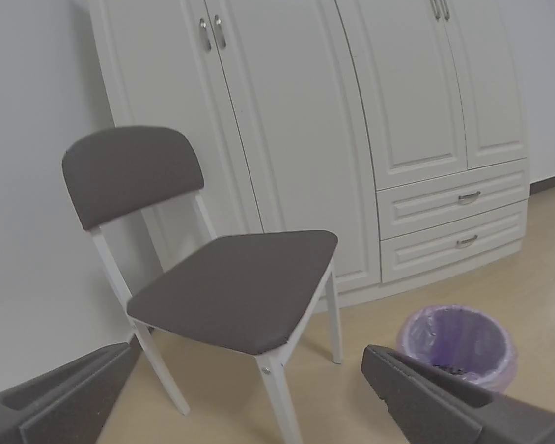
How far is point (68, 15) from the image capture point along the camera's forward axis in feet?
2.27

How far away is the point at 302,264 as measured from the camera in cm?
48.2

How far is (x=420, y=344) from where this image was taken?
0.50 metres

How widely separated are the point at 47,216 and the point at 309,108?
34.31 inches

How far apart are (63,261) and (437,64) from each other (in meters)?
1.39

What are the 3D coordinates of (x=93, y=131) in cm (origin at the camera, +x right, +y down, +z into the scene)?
(-75.2, -38.2, 85.8)

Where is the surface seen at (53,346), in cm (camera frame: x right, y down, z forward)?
(-61.4, 35.5, 50.2)

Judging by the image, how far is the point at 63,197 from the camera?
666 millimetres

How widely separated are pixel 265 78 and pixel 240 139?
204 millimetres

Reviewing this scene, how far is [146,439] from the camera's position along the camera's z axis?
20.56 inches

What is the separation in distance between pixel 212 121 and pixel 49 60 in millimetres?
698

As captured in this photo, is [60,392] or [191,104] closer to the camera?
[60,392]

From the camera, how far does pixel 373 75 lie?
726mm

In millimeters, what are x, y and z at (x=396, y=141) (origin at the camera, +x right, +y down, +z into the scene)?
(395, -263, 794)

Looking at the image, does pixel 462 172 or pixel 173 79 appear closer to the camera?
pixel 173 79

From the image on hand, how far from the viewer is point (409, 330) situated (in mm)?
510

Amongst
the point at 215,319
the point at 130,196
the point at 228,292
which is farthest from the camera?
the point at 130,196

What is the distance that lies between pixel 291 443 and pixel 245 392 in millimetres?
295

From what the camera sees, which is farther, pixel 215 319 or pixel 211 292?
pixel 211 292

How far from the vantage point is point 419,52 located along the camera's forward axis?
2.324 feet

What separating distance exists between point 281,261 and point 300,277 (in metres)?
0.08

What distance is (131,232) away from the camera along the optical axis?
997 mm

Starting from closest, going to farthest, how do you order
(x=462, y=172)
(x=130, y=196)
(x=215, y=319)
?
(x=215, y=319), (x=130, y=196), (x=462, y=172)
